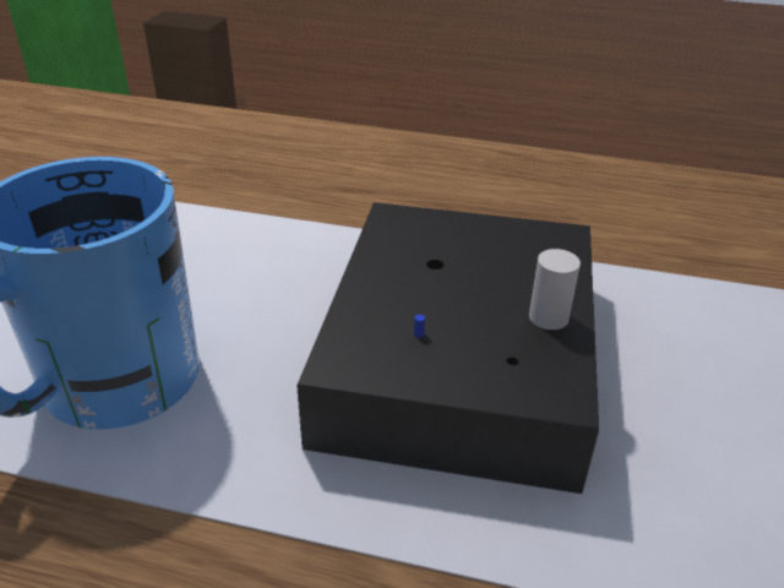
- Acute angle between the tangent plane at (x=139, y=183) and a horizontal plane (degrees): 89
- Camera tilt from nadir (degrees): 53
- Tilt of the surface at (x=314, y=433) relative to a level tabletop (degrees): 90
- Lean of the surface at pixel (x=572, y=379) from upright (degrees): 90
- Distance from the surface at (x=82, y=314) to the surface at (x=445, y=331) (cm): 15
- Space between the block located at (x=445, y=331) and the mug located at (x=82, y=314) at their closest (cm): 6
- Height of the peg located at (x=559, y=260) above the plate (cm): 3
